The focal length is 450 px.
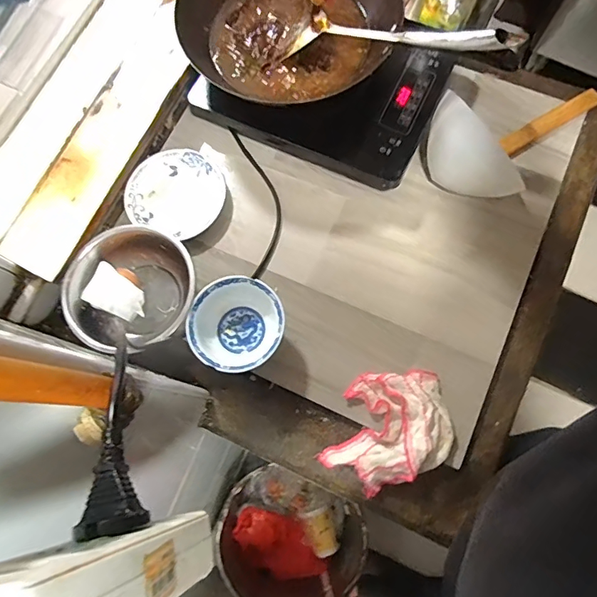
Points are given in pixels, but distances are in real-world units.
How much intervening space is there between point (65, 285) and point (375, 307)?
426mm

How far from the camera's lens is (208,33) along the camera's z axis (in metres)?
0.679

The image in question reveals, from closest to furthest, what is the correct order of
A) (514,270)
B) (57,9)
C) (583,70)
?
(514,270)
(583,70)
(57,9)

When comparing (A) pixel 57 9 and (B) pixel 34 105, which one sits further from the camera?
(A) pixel 57 9

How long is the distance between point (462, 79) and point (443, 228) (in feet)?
0.884

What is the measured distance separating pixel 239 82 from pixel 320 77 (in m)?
0.118

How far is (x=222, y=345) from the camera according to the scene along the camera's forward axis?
62.6 cm

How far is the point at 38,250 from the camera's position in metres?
0.617

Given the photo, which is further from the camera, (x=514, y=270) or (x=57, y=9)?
(x=57, y=9)

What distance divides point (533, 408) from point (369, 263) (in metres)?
0.848

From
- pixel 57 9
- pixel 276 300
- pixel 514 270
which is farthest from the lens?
pixel 57 9

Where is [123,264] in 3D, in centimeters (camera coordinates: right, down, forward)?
(-25.8, -5.0, 66.9)

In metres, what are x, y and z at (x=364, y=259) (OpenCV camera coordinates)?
(0.097, -0.057, 0.672)

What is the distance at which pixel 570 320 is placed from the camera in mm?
1347

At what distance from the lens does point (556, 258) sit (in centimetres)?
67.6

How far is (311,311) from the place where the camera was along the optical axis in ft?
2.147

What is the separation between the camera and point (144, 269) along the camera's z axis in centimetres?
67.4

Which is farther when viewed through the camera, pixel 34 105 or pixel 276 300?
pixel 34 105

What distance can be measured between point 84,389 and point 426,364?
1.588 ft

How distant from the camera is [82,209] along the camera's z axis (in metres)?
0.636

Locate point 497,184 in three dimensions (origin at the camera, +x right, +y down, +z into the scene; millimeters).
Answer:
(271, -155, 618)

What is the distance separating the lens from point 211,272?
674 millimetres

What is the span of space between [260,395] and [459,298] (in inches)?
12.36
